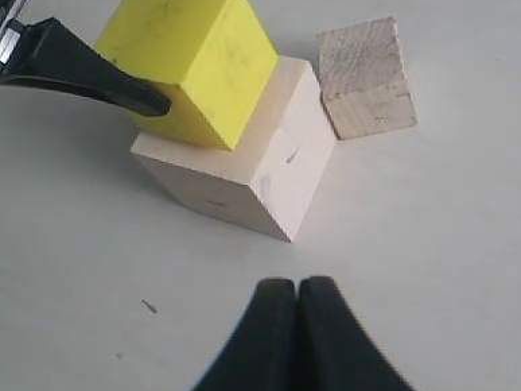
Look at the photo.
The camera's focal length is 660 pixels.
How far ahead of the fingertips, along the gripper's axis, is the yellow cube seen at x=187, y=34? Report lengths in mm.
approx. 199 mm

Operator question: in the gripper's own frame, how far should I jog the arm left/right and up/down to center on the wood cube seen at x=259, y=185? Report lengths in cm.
1.4 cm to the left, 6.9 cm down

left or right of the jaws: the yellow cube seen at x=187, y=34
left

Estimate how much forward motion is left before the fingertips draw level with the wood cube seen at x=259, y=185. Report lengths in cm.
approx. 21.6 cm

